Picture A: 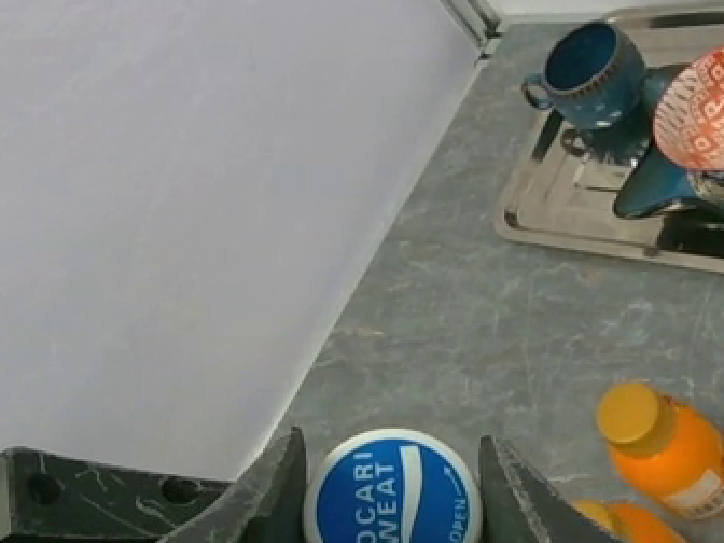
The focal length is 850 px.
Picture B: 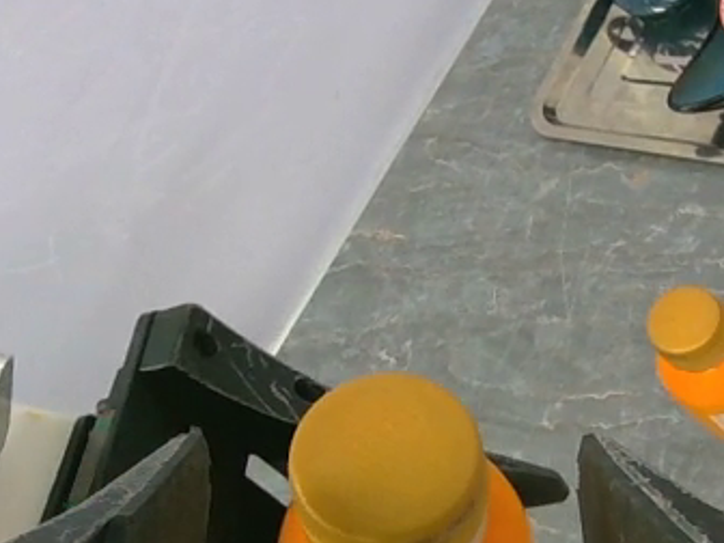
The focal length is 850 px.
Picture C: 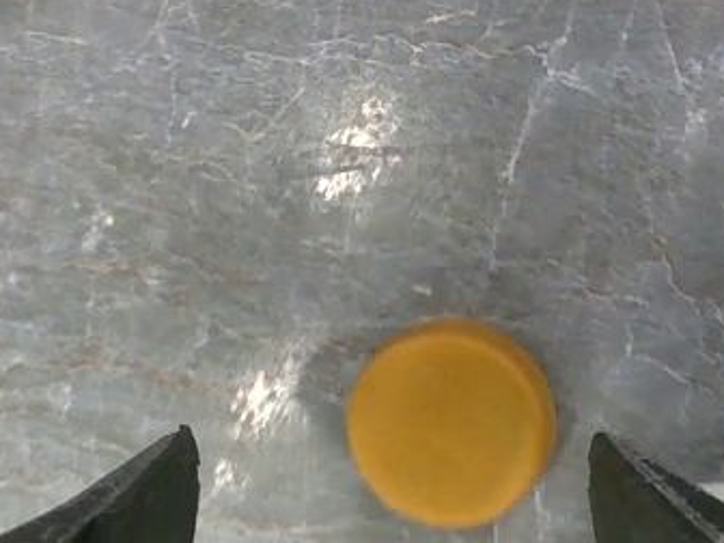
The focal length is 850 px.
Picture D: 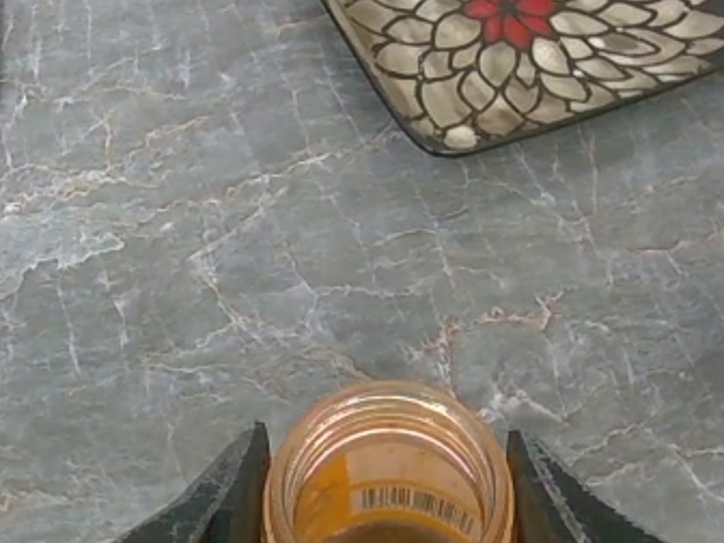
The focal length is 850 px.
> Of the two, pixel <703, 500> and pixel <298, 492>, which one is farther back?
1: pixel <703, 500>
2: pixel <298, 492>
1: pixel <703, 500>
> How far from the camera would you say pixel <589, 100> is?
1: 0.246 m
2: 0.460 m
1: 0.246 m
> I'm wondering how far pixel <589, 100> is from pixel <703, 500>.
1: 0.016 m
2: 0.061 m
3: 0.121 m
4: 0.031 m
3: 0.121 m
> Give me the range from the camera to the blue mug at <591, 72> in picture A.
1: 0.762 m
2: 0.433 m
1: 0.762 m
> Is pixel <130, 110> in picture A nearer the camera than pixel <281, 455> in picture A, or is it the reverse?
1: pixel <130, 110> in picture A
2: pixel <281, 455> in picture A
2: pixel <281, 455> in picture A
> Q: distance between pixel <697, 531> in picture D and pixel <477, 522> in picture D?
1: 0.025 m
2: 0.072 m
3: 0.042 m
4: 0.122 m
4: 0.122 m
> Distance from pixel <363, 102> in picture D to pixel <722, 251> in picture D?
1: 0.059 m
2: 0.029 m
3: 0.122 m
3: 0.122 m
